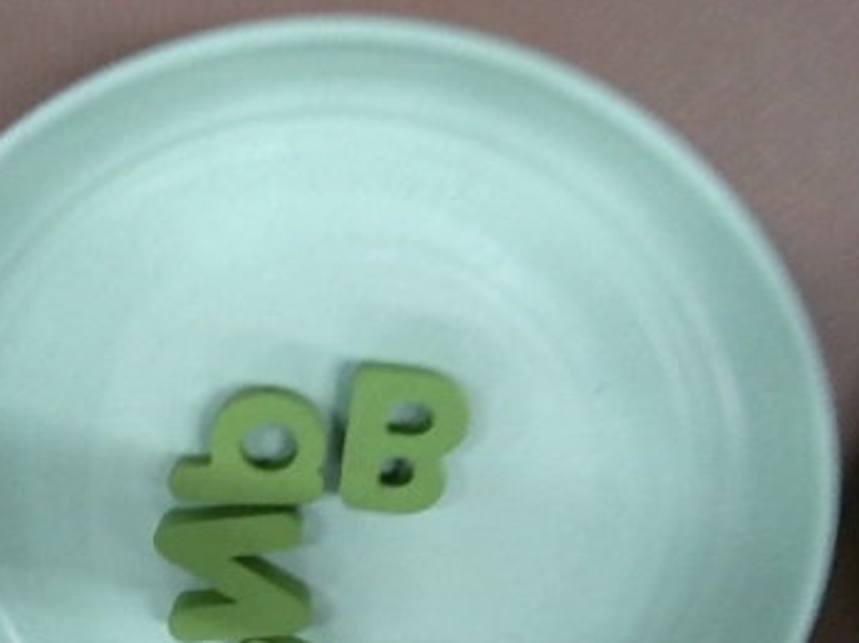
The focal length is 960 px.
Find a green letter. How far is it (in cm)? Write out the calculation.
Pixel: (409, 411)
Endpoints: (396, 510), (414, 370)
Size in pixels = √((414 - 396)² + (510 - 370)²) = 141 px
Real size ≈ 3.0 cm
Depth = focal length × real size / size in pixels = 960 × 3.0 / 141 = 20.4 cm
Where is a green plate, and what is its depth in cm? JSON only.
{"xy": [298, 201], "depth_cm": 18.7}
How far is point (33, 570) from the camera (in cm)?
21.1
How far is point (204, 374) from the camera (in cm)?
20.0
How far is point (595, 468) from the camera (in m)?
0.206
